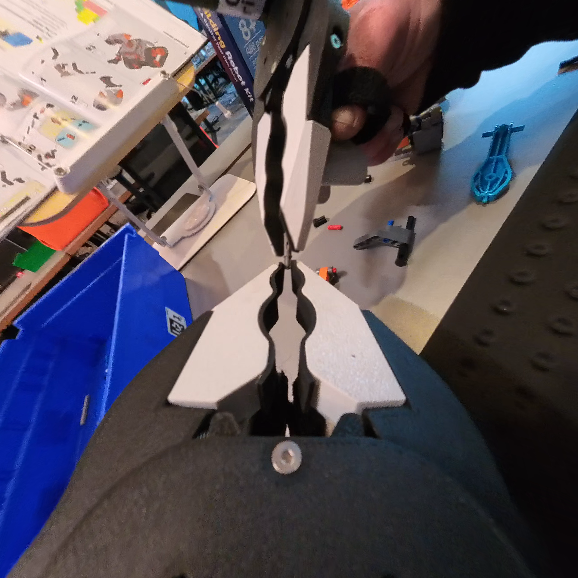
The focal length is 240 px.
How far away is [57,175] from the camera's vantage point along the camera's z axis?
0.882 ft

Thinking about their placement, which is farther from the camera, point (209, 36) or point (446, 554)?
point (209, 36)

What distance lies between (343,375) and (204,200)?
0.499 metres

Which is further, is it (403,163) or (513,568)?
(403,163)

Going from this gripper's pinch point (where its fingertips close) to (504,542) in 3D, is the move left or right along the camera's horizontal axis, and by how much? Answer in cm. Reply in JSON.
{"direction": "right", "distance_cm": 3.5}

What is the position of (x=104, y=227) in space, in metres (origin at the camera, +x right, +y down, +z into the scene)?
(-2.725, -0.905, 3.584)

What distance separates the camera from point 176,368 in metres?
0.072

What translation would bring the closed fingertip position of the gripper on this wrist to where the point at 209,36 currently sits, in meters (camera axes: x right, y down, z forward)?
(-0.123, -0.377, 0.225)

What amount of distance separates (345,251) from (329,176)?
0.112m

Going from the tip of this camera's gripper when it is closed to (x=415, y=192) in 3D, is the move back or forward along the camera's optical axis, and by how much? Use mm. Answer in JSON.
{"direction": "forward", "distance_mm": 91}

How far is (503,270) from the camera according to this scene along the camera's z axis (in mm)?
152

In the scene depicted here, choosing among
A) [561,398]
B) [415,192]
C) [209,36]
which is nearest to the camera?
[561,398]

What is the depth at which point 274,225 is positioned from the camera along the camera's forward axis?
0.162 m

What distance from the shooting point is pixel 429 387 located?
6.7 centimetres

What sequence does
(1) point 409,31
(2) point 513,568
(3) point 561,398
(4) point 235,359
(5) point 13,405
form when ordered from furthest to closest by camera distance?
1. (5) point 13,405
2. (1) point 409,31
3. (3) point 561,398
4. (4) point 235,359
5. (2) point 513,568

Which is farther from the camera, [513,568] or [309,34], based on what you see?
[309,34]

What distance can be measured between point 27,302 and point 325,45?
191.1 centimetres

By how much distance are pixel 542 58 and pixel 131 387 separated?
447 millimetres

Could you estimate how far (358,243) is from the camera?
0.763 ft

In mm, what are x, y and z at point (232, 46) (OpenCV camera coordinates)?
(-85, -365, 365)

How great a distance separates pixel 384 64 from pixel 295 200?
3.92 inches

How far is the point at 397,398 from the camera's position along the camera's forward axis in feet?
0.210

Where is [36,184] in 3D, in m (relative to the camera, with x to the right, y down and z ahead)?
(-0.290, -0.120, 0.278)

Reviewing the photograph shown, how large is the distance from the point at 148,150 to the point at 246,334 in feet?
5.218

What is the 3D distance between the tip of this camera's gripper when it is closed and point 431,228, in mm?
144

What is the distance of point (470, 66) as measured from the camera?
173 millimetres

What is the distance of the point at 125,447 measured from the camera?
54 millimetres
